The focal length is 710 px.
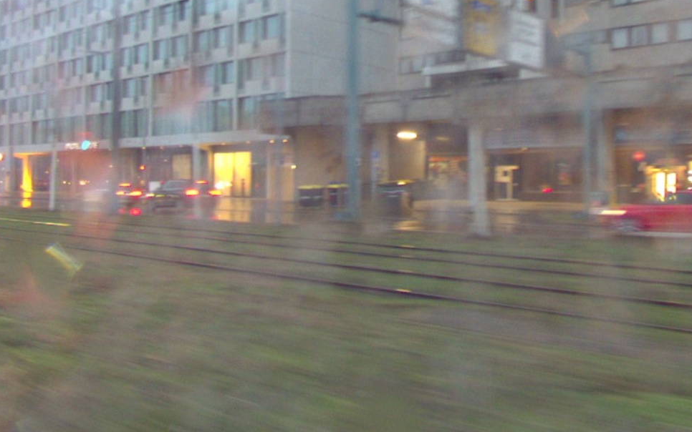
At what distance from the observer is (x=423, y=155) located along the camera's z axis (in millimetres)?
60643

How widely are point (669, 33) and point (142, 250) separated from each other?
40.2 meters

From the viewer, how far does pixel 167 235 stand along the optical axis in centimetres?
1781

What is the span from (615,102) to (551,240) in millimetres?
19328

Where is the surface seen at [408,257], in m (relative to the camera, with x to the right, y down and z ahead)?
(1.09, 0.70, 12.54)

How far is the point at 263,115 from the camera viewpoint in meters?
47.0

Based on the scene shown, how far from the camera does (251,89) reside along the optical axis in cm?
5222

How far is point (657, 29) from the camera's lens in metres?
44.2

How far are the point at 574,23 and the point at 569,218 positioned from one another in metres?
21.6

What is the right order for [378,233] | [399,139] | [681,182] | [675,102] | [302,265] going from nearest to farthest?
[302,265] → [378,233] → [675,102] → [681,182] → [399,139]

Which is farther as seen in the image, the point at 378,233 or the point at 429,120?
the point at 429,120

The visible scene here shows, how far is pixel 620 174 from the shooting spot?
4002 cm

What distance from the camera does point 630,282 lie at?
31.7ft

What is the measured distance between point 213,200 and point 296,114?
11.9m

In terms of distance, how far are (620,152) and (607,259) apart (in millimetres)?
29841

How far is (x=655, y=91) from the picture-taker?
3180 centimetres

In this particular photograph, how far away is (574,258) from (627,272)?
2.18m

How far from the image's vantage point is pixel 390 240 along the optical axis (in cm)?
1657

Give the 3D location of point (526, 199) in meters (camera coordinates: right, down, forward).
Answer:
(11.11, -1.03, 44.07)

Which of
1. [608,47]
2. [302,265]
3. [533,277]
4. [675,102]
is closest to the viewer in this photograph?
[533,277]

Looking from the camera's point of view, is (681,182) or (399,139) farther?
(399,139)

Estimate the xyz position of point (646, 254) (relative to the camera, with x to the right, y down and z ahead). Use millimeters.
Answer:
(5378, 654, 12838)

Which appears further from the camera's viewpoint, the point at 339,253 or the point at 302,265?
the point at 339,253
